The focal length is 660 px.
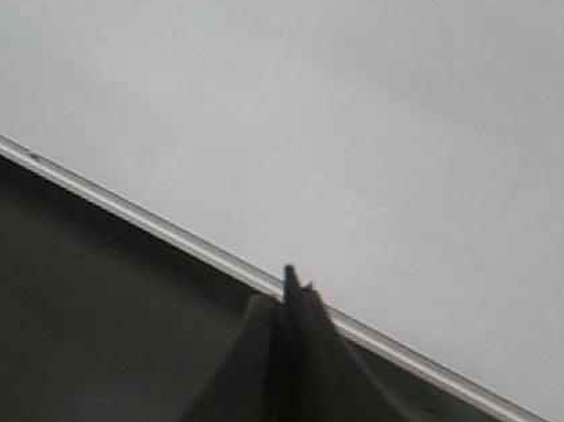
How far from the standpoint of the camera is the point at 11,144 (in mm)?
559

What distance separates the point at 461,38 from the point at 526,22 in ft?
0.118

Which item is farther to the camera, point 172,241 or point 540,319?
point 172,241

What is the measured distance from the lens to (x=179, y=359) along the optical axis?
120.1 cm

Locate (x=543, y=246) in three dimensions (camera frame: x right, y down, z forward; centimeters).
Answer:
(16.3, 2.2, 42.2)

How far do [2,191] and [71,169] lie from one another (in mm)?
869

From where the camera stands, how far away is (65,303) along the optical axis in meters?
1.234

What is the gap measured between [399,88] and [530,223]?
0.117 metres

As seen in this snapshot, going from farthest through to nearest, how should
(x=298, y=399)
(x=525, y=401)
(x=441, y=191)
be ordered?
(x=525, y=401), (x=441, y=191), (x=298, y=399)

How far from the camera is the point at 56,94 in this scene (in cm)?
51.7

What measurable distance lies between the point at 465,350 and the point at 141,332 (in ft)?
2.769

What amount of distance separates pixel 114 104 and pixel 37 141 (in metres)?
0.090

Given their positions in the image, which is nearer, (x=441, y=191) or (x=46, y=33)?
(x=441, y=191)

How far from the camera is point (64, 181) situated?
21.58 inches

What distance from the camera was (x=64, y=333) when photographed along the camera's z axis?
1209mm

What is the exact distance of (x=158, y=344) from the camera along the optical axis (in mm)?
1211

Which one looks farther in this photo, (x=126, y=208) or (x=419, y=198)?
(x=126, y=208)

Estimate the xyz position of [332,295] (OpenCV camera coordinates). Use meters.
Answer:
(0.037, 0.062, 0.501)

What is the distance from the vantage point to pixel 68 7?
47.9cm

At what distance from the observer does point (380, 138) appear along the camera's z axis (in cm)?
43.2

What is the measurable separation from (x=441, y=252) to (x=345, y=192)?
75 mm

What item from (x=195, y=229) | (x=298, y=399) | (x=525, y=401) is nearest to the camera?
(x=298, y=399)

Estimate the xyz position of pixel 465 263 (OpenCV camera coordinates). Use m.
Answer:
(0.122, 0.034, 0.447)
